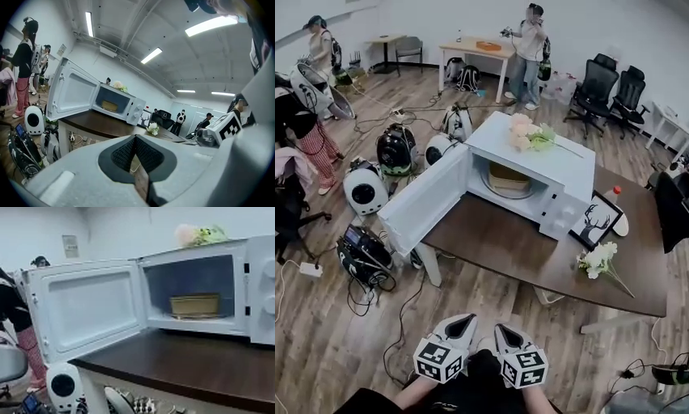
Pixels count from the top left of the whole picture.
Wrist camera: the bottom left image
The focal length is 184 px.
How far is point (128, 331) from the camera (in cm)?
59.0
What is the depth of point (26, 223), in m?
3.26
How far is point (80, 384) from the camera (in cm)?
135.4
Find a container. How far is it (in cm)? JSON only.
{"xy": [194, 306], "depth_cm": 55.9}
